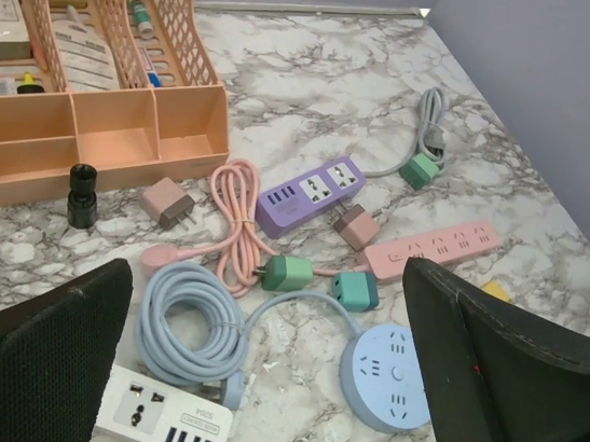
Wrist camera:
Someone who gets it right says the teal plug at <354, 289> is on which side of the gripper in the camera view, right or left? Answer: right
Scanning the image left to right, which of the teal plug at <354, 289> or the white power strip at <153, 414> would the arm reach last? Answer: the teal plug
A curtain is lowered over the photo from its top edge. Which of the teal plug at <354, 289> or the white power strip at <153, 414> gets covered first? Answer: the teal plug
